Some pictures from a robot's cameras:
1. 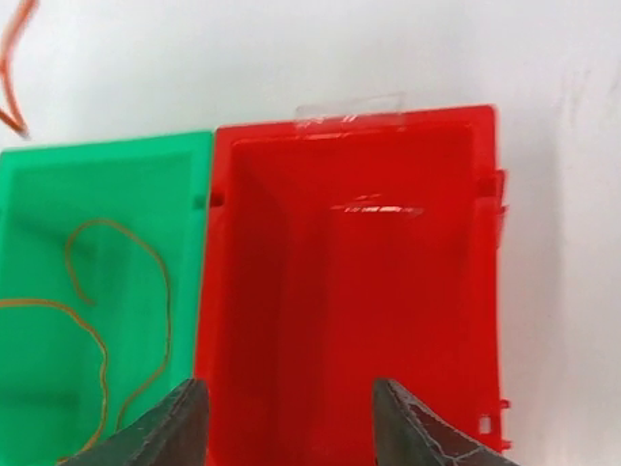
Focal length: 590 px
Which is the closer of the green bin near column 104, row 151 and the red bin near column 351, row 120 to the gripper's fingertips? the red bin
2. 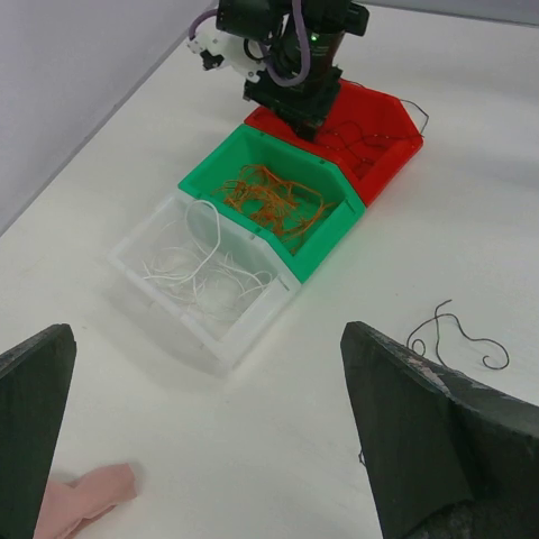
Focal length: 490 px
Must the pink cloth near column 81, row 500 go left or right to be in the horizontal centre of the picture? right
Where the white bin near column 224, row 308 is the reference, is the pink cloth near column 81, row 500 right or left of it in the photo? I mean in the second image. left
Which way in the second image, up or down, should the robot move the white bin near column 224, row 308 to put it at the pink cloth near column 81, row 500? down
